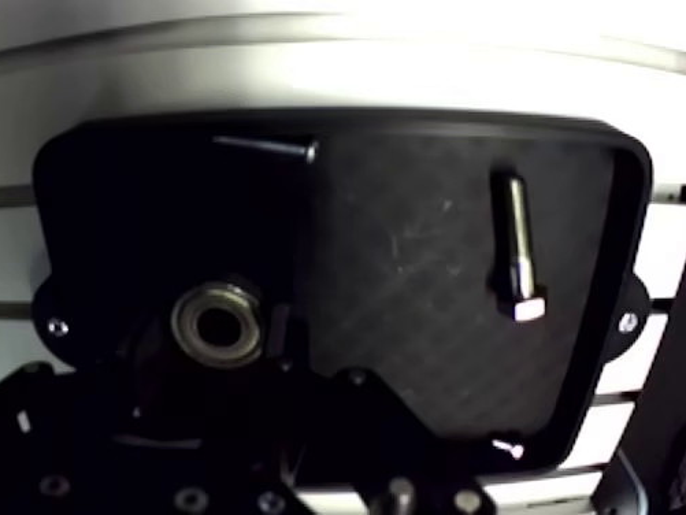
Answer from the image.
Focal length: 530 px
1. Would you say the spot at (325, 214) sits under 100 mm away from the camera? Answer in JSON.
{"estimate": false}
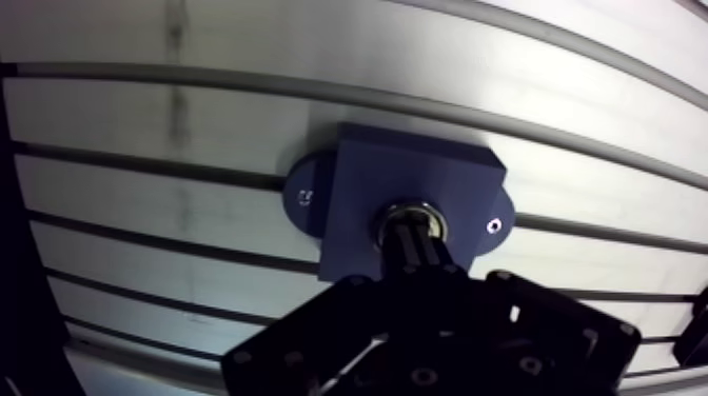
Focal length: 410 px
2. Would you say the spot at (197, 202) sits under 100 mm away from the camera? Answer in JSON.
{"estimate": false}
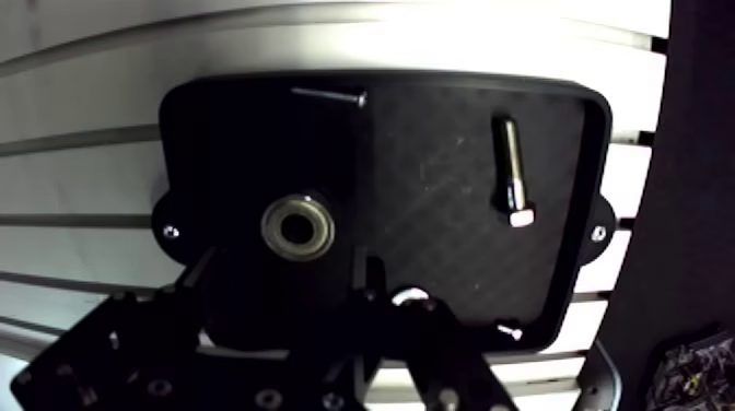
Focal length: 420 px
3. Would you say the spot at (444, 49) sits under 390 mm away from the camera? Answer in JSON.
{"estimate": true}
